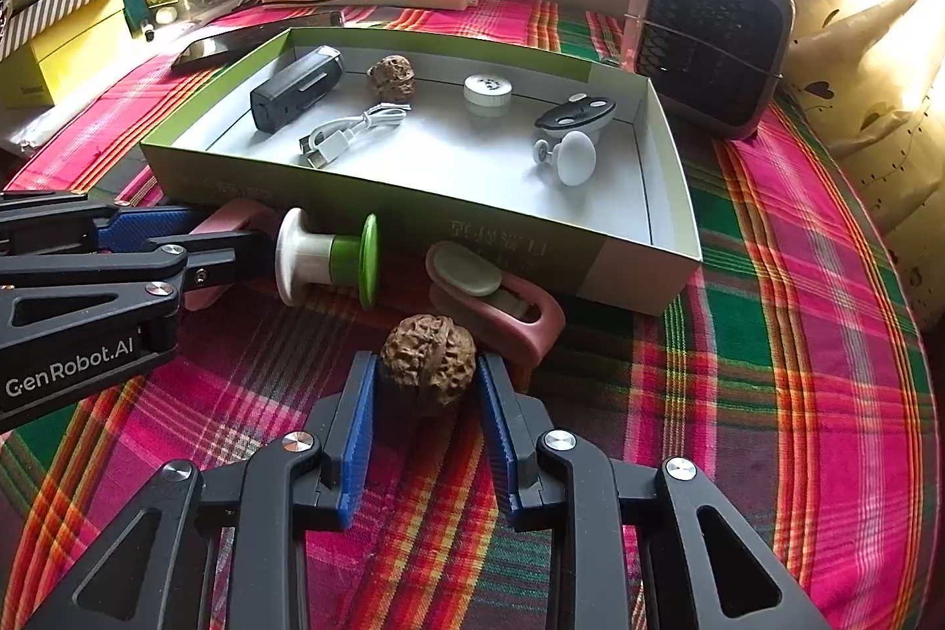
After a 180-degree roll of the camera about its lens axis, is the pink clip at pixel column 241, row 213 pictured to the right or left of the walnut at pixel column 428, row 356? right
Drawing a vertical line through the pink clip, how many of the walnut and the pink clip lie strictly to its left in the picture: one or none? none
